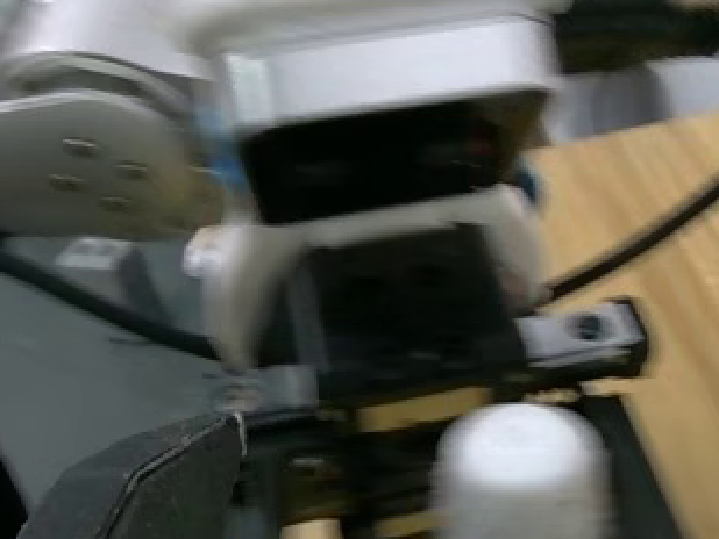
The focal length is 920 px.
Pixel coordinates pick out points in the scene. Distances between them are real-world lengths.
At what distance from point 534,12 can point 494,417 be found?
56 mm

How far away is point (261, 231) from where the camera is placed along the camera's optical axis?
16.1 cm

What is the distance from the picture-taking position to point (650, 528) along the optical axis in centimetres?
13.2

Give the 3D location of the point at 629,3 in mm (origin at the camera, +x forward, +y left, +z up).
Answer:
(140, -42, 41)

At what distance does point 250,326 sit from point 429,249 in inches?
1.42

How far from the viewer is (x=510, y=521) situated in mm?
84

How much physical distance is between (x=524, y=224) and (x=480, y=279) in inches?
0.86

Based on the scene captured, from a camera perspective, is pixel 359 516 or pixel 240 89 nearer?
pixel 240 89

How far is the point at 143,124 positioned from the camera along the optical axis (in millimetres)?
221

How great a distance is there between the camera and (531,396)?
0.150 meters

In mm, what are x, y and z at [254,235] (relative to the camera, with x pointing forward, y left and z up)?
(162, 18, 5)

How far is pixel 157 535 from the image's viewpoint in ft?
0.263

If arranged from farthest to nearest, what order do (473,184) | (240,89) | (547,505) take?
1. (473,184)
2. (240,89)
3. (547,505)

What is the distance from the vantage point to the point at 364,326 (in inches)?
5.83

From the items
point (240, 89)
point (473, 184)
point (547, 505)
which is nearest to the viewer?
point (547, 505)

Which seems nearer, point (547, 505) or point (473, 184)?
point (547, 505)

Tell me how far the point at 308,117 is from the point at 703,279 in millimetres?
360

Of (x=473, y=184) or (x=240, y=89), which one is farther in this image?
(x=473, y=184)

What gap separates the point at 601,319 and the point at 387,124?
60mm

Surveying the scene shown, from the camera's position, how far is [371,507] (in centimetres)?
15.7

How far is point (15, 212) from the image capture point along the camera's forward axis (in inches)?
9.60

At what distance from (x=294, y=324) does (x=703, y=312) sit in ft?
0.991

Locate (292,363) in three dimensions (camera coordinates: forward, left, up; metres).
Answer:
(0.158, 0.011, -0.016)
